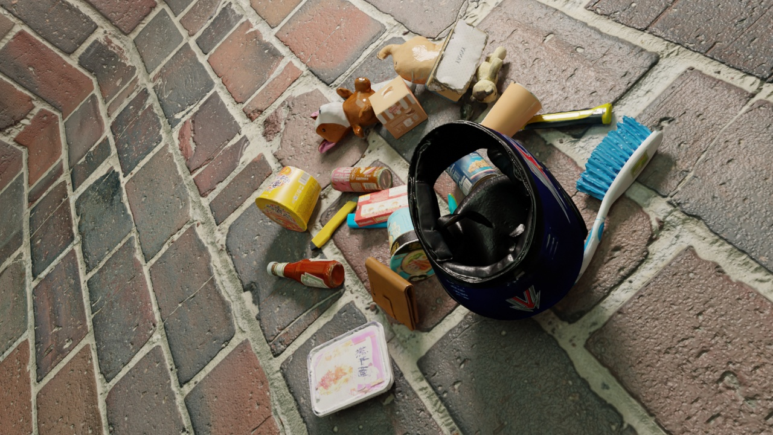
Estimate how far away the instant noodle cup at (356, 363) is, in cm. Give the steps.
Opposite edges: (309, 384), (388, 352)
Real span: about 16.1 cm
Span in the image = sqrt((388 - 309)^2 + (384 - 352)^2) = 85 px
Focal length: about 550 px
Distance = focal length * real span / span in the image = 550 * 16.1 / 85 = 104.2 cm
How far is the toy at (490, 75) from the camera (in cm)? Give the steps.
Opposite edges: (498, 46), (487, 103)
Real span: about 12.6 cm
Span in the image = sqrt((498 - 487)^2 + (103 - 46)^2) = 58 px
Distance = focal length * real span / span in the image = 550 * 12.6 / 58 = 119.5 cm
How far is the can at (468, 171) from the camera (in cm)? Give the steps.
Opposite edges: (456, 185), (489, 162)
Real span: about 7.9 cm
Span in the image = sqrt((489 - 456)^2 + (185 - 162)^2) = 40 px
Distance = focal length * real span / span in the image = 550 * 7.9 / 40 = 108.6 cm
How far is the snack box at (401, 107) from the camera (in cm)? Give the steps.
Opposite edges: (382, 86), (412, 129)
Real span: about 12.1 cm
Span in the image = sqrt((412 - 382)^2 + (129 - 86)^2) = 52 px
Distance = focal length * real span / span in the image = 550 * 12.1 / 52 = 128.0 cm
